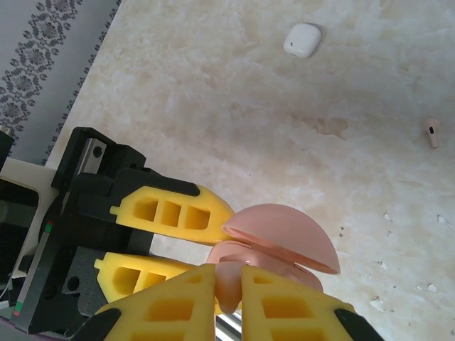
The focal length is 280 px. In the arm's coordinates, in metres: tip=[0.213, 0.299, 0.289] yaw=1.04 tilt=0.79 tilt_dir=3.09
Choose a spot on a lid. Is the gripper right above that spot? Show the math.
Lid: pixel (280, 231)
Spot straight below the gripper: (229, 279)
Gap right in the picture: about 0.014 m
Gap up in the picture: about 0.016 m
Picture right, in the arm's axes = (cos(yaw), sin(yaw)) = (cos(1.04), sin(1.04)) = (0.506, 0.862)
Picture up, in the arm's axes = (-sin(yaw), cos(yaw)) = (-0.862, 0.506)
Move = gap right * picture right + gap up * picture up = 0.014 * (0.506, 0.862) + 0.016 * (-0.862, 0.506) = (-0.007, 0.020) m
Goal = tip + move = (0.213, 0.299) + (-0.007, 0.020) = (0.206, 0.319) m
Length of the move = sqrt((-0.007)^2 + 0.020^2) = 0.021 m
Lined up (within 0.02 m)? 0.021 >= 0.02, so no
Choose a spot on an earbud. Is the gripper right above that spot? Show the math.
Earbud: pixel (431, 124)
Spot straight below the gripper: (229, 279)
Gap right in the picture: about 0.128 m
Gap up in the picture: about 0.137 m
Picture right, in the arm's axes = (cos(yaw), sin(yaw)) = (cos(1.04), sin(1.04)) = (0.506, 0.862)
Picture up, in the arm's axes = (-sin(yaw), cos(yaw)) = (-0.862, 0.506)
Move = gap right * picture right + gap up * picture up = 0.128 * (0.506, 0.862) + 0.137 * (-0.862, 0.506) = (-0.053, 0.180) m
Goal = tip + move = (0.213, 0.299) + (-0.053, 0.180) = (0.160, 0.479) m
Length of the move = sqrt((-0.053)^2 + 0.180^2) = 0.188 m
Lined up (within 0.02 m)? 0.188 >= 0.02, so no
